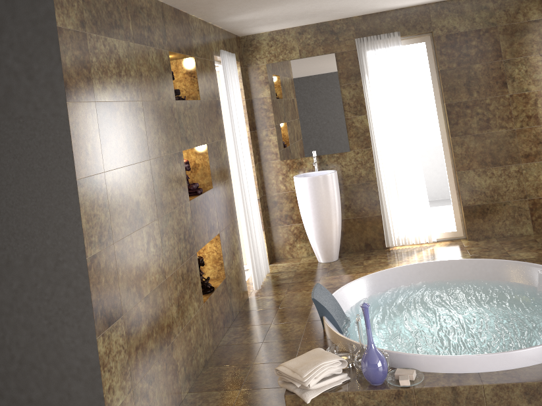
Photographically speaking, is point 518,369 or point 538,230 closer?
point 518,369

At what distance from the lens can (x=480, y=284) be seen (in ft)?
15.1

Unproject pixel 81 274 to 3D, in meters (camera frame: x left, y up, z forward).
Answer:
(0.86, -0.31, 2.69)

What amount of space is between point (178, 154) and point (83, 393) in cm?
165

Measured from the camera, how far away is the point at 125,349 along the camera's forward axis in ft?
9.82

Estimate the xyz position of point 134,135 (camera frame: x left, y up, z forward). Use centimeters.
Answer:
(78, 38, 326)

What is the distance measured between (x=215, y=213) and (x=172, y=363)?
1.36 meters

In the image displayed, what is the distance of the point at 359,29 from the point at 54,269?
14.1 ft

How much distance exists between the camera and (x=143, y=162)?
335 centimetres

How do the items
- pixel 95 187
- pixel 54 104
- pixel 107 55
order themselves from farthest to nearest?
pixel 107 55
pixel 95 187
pixel 54 104

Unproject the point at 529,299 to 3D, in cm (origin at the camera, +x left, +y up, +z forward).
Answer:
(-177, -64, 417)

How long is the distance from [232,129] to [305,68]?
1341 mm

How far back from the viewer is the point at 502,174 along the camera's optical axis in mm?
5924

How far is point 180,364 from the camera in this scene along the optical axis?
3671 millimetres

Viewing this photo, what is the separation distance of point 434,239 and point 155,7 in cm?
388

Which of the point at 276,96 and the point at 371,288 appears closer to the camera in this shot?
the point at 371,288

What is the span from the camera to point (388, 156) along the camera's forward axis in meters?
6.05

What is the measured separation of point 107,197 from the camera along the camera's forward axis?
9.49 ft

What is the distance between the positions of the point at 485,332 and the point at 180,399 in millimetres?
1876

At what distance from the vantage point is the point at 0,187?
2697 mm

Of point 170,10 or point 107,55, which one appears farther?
point 170,10

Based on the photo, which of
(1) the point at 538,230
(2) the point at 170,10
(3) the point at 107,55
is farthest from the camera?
(1) the point at 538,230

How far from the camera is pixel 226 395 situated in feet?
12.0
